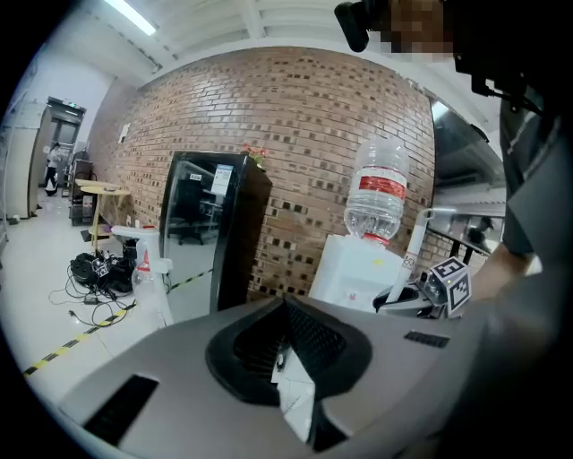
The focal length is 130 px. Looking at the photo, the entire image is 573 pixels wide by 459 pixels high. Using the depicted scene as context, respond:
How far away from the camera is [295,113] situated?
0.79m

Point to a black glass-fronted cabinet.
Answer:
(210, 229)

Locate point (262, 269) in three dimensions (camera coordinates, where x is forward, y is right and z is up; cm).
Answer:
(90.5, -15.5, -32.1)

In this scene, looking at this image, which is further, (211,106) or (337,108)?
(211,106)

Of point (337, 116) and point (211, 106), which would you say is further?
point (211, 106)

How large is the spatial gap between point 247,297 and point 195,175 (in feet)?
2.95

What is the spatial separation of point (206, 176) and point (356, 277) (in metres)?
0.66

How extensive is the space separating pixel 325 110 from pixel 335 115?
0.251 feet

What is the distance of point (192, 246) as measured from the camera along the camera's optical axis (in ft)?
1.57

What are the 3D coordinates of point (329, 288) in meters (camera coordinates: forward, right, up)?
(0.452, 0.161, -0.237)

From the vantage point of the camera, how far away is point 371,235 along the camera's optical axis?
0.47 m

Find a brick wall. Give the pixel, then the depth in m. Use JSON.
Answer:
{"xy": [295, 135], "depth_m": 0.805}

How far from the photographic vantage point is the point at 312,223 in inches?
33.01

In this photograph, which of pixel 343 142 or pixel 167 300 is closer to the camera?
pixel 167 300

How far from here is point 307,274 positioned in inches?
34.15

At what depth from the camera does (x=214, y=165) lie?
444 mm

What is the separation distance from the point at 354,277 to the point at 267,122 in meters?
1.05

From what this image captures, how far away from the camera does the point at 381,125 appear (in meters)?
0.72

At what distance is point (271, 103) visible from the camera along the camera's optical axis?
803mm
